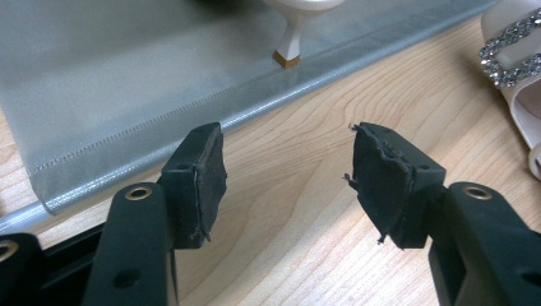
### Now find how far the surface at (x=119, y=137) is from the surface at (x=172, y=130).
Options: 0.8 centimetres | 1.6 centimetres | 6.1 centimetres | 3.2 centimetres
3.2 centimetres

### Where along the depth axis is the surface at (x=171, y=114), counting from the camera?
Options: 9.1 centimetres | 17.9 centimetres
17.9 centimetres

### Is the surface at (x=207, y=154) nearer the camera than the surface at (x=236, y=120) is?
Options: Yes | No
Yes

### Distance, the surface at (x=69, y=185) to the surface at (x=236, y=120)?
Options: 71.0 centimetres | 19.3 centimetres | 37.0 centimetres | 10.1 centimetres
10.1 centimetres

